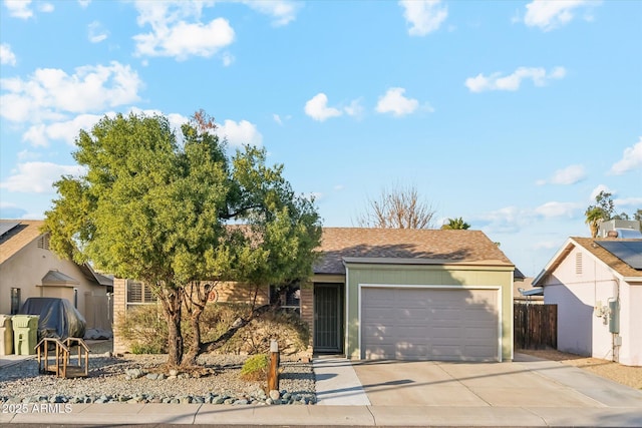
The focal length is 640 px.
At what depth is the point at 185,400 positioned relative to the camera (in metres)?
12.0

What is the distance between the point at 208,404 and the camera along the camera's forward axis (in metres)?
11.9

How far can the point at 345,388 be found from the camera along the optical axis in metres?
13.8

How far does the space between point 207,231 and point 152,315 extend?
6850mm

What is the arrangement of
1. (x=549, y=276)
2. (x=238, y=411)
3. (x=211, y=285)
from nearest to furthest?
(x=238, y=411) < (x=211, y=285) < (x=549, y=276)

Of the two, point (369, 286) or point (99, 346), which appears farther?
point (99, 346)

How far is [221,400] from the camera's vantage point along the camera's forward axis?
1202 cm

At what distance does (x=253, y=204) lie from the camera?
1502 cm

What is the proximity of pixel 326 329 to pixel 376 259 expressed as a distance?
300 centimetres

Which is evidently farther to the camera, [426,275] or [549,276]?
[549,276]

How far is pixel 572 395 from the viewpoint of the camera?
45.2 ft

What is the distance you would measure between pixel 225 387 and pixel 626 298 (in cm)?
1231

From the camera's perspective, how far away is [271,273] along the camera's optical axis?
14.3m

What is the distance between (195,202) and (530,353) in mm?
14054

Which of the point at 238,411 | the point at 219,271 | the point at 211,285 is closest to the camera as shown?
the point at 238,411

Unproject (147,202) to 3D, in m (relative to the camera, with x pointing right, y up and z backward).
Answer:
(-3.59, 0.23, -13.30)

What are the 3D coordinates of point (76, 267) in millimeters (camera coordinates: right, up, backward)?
(-10784, -2347, -28328)

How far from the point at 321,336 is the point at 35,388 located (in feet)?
30.9

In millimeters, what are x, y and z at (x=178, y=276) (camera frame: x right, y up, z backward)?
(-3014, -1312, -13531)

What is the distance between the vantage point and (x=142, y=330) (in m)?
18.9

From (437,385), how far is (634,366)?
7639mm

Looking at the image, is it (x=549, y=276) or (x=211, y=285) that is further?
(x=549, y=276)

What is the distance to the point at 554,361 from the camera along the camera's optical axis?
1970 cm
